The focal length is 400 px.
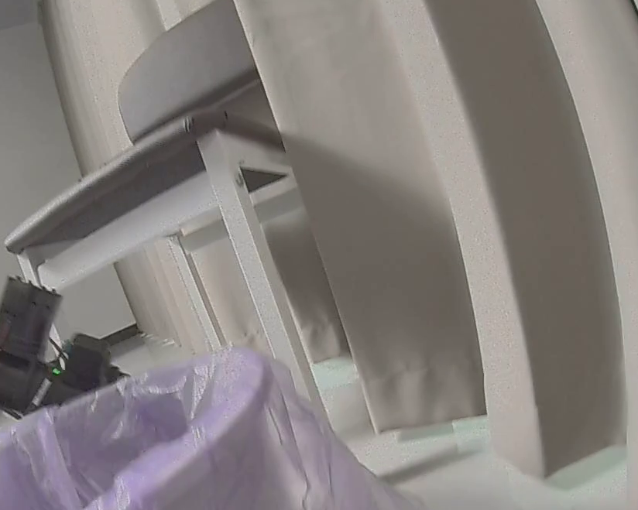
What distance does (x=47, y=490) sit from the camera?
21.8cm

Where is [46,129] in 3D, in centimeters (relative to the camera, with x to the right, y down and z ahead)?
(-210.6, -105.3, 275.8)

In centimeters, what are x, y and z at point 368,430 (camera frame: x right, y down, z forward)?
(7.4, 25.6, 55.1)

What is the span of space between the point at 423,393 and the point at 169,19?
980mm

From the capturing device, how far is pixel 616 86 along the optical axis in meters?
0.188

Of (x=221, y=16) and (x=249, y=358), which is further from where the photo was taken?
(x=221, y=16)

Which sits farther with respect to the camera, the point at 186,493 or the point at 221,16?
the point at 221,16

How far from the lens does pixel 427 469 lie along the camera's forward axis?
418 millimetres

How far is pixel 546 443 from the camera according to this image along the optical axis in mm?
300

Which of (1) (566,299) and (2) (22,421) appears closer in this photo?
(2) (22,421)

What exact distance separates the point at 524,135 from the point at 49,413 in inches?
16.49

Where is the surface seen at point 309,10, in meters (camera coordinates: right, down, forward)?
(-0.010, -0.281, 0.434)

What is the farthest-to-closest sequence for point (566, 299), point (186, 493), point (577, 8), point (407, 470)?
point (407, 470) > point (566, 299) > point (577, 8) > point (186, 493)

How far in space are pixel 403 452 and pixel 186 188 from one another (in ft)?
1.343

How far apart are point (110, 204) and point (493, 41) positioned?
41.1 centimetres

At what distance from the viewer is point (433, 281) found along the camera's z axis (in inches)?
17.56

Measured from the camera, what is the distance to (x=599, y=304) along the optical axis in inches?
11.53

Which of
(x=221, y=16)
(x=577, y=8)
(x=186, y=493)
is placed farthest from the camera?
(x=221, y=16)

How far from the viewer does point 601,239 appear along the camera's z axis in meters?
0.288

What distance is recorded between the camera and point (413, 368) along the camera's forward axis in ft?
1.546

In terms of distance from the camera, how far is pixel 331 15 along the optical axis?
1.404 feet

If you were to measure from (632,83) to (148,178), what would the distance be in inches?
16.61

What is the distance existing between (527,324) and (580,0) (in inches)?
8.97
